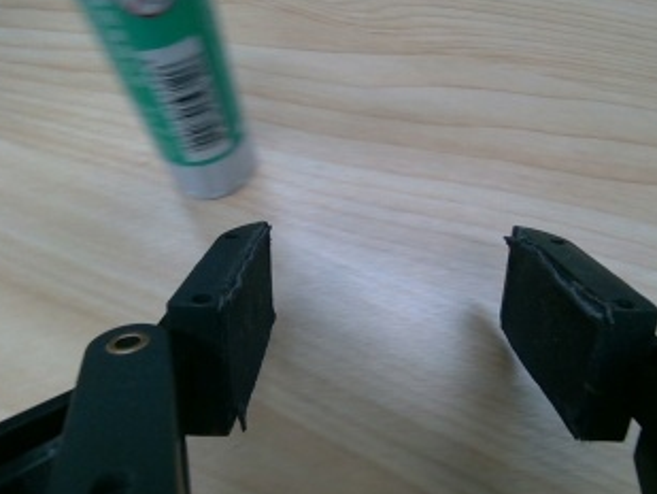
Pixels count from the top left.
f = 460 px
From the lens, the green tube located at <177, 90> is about 4.0 inches away.
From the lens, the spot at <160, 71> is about 3.8 inches away.
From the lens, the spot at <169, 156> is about 4.7 inches away.
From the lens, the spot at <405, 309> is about 4.5 inches away.
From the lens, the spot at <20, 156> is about 5.6 inches away.
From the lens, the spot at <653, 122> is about 5.5 inches away.
